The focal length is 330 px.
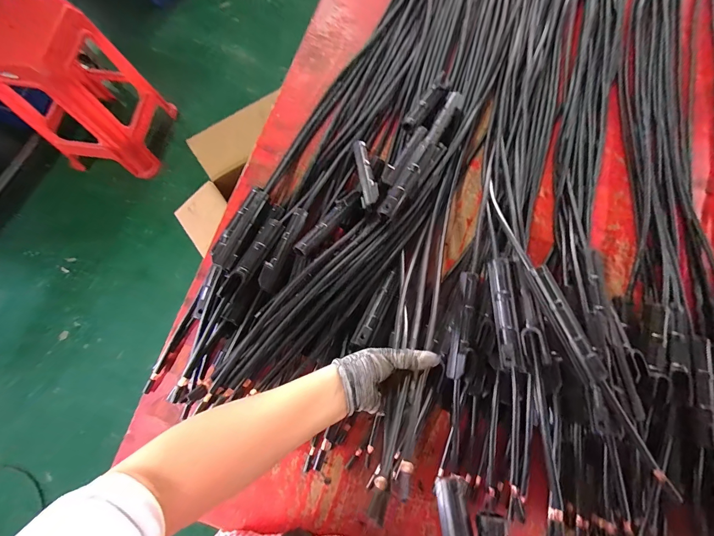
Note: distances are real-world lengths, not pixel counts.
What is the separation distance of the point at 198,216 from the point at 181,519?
93.8 cm

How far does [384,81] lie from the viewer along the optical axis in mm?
675

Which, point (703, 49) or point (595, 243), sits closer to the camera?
point (595, 243)

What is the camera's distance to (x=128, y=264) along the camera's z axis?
4.040ft

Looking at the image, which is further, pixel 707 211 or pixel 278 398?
pixel 707 211

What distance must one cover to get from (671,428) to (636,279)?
23.6cm

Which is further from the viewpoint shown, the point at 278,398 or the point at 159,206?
the point at 159,206

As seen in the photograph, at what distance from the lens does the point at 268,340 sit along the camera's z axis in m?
0.471

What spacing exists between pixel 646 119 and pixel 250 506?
101.1 centimetres

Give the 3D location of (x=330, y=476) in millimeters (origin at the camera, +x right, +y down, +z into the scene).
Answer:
(-42, 328, 515)

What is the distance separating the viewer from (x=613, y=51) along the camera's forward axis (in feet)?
2.288

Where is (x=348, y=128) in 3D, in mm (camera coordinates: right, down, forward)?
(-17, -277, 650)

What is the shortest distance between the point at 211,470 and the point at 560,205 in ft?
2.167

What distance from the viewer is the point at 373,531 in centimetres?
49.3

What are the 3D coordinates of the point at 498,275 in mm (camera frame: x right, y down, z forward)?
(207, 11, 478)

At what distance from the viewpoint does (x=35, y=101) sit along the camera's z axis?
115.1cm

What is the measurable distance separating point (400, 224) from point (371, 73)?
351mm

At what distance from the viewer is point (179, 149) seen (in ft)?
4.574

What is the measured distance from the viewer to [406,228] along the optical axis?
565 millimetres

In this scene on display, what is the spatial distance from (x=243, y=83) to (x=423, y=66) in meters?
1.209

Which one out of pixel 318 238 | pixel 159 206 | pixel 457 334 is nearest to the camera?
pixel 457 334

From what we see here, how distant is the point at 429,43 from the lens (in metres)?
0.695

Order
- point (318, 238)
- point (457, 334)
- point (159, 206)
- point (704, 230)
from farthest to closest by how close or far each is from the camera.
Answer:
1. point (159, 206)
2. point (704, 230)
3. point (318, 238)
4. point (457, 334)
